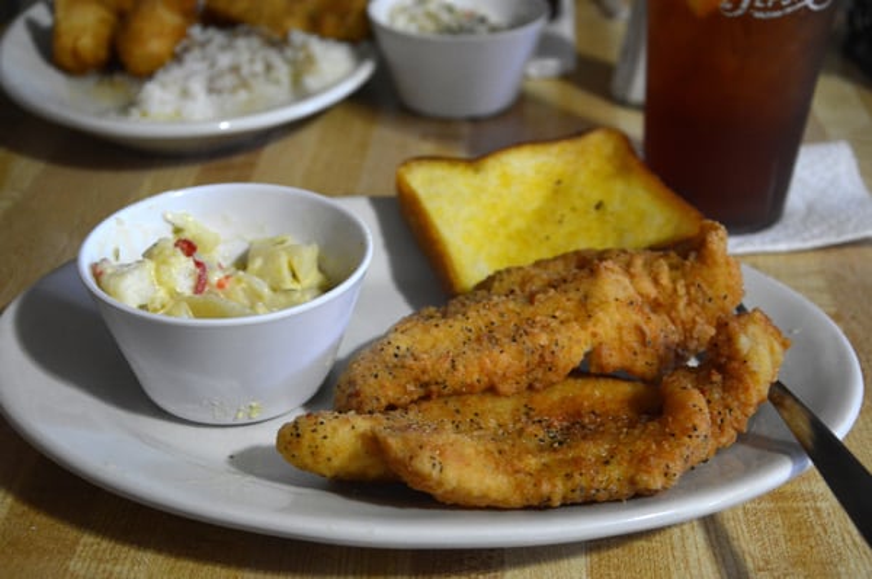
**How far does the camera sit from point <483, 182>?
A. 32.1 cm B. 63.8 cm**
B

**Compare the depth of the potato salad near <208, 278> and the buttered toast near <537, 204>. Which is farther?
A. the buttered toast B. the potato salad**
A

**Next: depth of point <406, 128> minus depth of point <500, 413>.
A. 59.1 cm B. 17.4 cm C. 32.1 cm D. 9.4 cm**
C

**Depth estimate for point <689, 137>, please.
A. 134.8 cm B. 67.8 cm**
B

